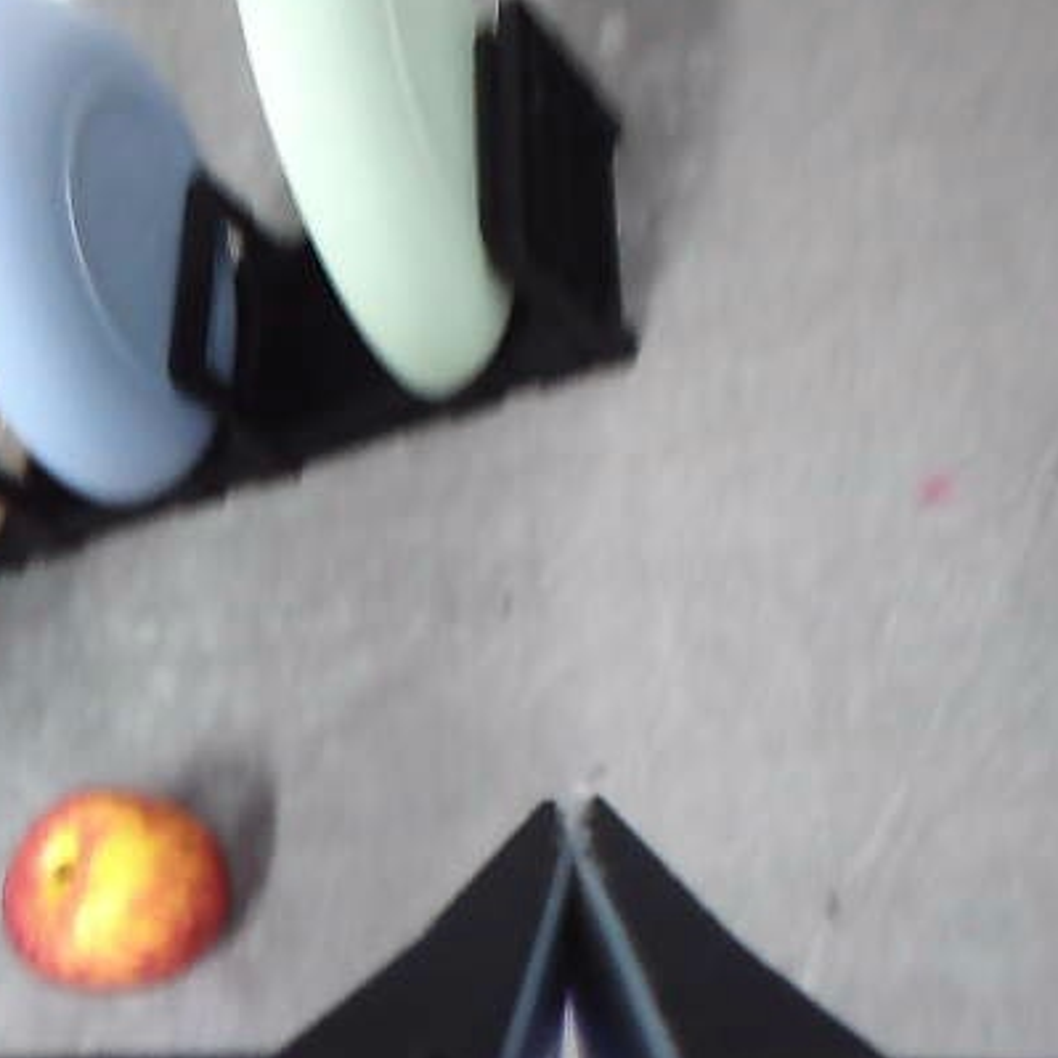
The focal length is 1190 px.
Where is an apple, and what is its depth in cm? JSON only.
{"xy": [117, 894], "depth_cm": 41.8}
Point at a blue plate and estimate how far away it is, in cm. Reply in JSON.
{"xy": [54, 144], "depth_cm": 41.4}
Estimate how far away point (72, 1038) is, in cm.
48.8
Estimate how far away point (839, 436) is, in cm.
39.2
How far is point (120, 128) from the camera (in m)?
0.46
